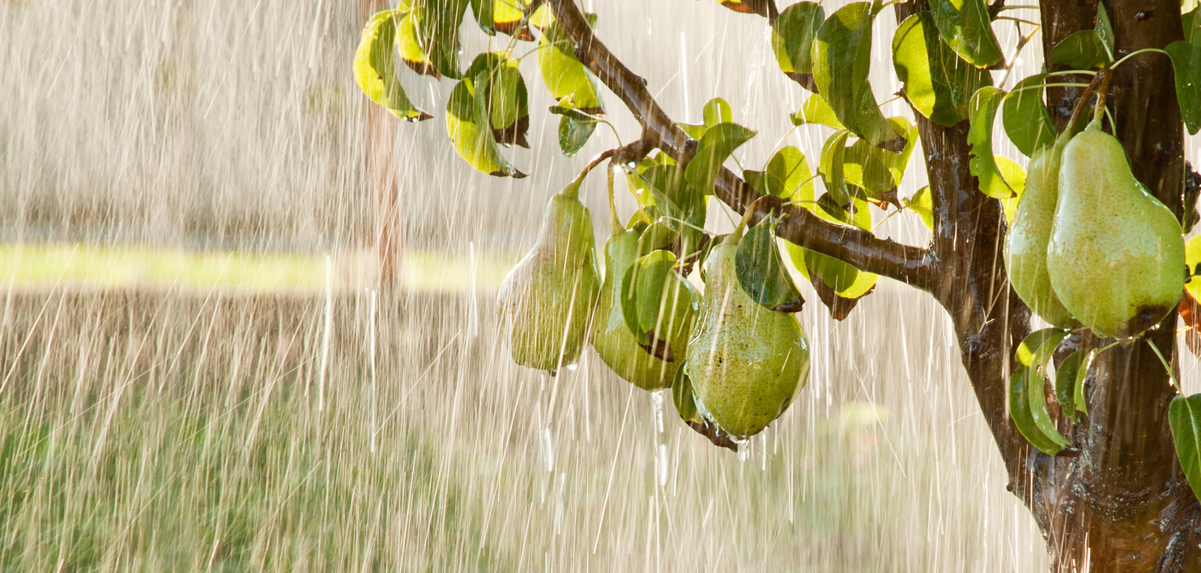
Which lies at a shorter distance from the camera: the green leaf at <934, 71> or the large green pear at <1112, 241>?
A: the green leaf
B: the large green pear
B
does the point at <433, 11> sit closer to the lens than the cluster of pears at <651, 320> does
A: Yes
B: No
B
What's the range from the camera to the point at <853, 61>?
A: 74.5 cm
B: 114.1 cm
A
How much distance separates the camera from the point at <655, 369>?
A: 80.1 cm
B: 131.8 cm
A
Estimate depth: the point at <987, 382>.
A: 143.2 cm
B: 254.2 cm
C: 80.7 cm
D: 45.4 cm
C
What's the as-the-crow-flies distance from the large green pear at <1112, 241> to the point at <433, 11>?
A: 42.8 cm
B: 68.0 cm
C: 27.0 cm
A
